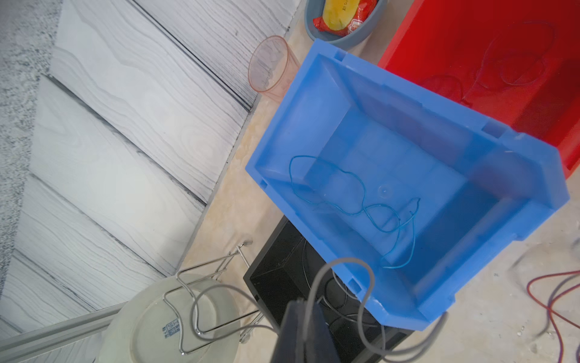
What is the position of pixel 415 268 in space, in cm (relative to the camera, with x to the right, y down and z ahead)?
(13.7, 8.3, 23.7)

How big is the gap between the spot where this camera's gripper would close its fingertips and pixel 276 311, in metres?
0.19

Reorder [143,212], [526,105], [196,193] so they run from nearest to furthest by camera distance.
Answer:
[526,105], [143,212], [196,193]

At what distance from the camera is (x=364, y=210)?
0.27 metres

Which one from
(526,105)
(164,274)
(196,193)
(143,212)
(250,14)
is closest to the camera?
(526,105)

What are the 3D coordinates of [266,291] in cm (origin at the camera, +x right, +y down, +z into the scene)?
(-4.1, 12.5, 27.2)

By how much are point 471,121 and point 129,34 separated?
0.37m

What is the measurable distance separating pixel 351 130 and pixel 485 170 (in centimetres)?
15.3

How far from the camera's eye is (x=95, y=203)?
31.4cm

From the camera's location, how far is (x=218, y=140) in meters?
0.39

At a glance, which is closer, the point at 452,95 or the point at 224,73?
the point at 452,95

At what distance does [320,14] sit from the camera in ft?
0.97

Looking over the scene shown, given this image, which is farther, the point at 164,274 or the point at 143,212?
the point at 164,274

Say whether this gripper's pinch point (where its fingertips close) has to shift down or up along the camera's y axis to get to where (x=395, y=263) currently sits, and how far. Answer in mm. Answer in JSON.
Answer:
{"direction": "down", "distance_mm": 30}

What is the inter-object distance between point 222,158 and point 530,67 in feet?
1.43

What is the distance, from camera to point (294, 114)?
0.22 meters

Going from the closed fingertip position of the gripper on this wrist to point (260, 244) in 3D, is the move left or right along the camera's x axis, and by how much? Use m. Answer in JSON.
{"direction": "left", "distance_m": 0.064}

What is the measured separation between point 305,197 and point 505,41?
245 millimetres

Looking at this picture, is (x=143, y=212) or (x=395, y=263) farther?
(x=143, y=212)

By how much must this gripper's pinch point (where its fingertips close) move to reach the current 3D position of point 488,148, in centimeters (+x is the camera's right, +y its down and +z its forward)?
(13.0, -7.8, 4.3)

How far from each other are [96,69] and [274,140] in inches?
9.24

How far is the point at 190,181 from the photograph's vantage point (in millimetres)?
390

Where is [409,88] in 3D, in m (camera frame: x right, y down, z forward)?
(0.083, -0.072, 0.151)

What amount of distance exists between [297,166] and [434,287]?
0.20 meters

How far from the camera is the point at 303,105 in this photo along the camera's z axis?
0.22 m

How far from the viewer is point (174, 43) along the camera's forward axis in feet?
0.91

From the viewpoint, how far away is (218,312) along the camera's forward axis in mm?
306
